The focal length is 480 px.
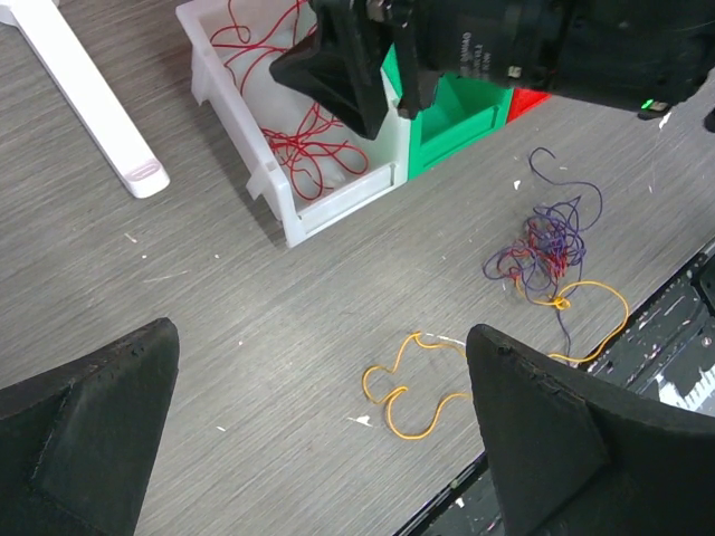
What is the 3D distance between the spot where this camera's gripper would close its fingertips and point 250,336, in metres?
0.259

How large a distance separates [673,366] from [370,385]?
1.193 ft

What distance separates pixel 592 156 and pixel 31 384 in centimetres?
57.5

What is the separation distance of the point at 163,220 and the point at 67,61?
0.133 m

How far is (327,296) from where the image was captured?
0.420 meters

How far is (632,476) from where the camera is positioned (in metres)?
0.070

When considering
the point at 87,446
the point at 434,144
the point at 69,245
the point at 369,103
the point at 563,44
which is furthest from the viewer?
the point at 434,144

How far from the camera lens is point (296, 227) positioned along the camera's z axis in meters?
0.370

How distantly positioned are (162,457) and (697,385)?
574mm

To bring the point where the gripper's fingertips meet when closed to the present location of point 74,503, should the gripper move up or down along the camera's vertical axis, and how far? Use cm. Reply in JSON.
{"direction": "down", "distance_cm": 2.5}

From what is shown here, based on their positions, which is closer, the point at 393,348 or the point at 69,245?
the point at 69,245

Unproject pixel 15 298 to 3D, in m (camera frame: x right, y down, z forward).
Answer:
(-0.249, 0.022, 0.334)

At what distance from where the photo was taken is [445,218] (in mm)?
469

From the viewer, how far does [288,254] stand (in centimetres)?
41.1

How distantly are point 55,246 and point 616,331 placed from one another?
1.782 ft

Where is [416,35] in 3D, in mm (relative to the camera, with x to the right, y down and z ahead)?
(24, -98, 206)

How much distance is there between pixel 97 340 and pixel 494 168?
39.5cm

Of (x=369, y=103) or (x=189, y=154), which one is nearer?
(x=369, y=103)

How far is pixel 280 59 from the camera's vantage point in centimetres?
27.1

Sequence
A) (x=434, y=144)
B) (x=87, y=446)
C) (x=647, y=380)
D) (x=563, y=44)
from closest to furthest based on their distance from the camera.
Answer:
(x=87, y=446), (x=563, y=44), (x=434, y=144), (x=647, y=380)

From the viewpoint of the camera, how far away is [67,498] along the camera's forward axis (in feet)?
0.272

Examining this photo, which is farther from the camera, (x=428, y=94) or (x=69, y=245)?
(x=69, y=245)

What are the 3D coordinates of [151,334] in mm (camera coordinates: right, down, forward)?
(-55, 18, 124)

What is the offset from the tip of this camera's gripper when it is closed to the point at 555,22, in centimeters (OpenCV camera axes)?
(8.8, -11.4, 4.2)

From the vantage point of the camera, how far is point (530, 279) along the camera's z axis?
0.498 metres

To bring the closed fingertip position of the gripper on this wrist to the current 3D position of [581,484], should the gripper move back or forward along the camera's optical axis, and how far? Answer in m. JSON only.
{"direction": "back", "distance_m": 0.065}

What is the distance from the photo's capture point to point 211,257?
1.272 ft
